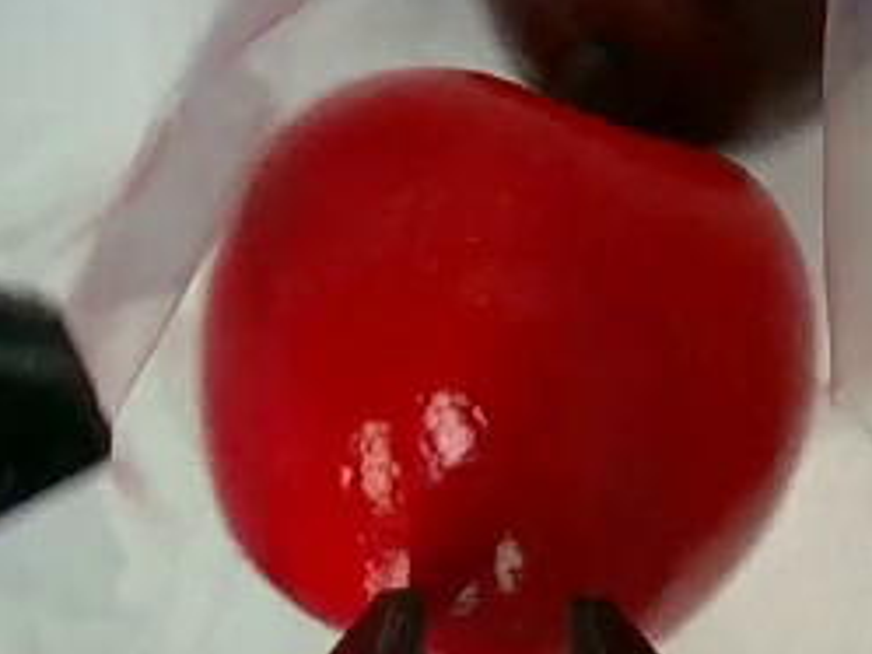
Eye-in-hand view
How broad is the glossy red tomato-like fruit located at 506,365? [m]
0.067
